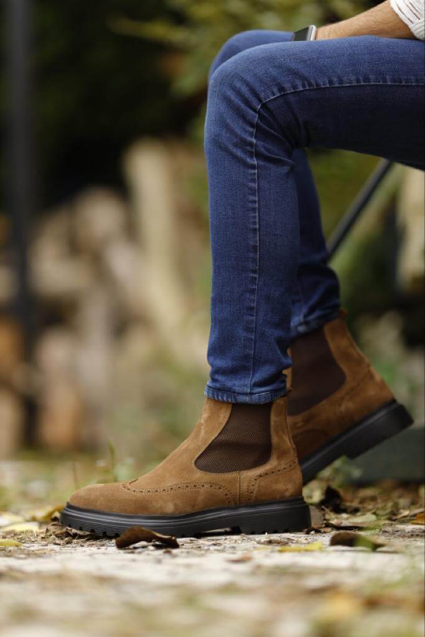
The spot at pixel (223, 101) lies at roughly 1.6 m from the camera.
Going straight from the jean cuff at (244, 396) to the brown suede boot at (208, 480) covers 0.1 m.
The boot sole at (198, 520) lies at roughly 1.6 m from the camera.
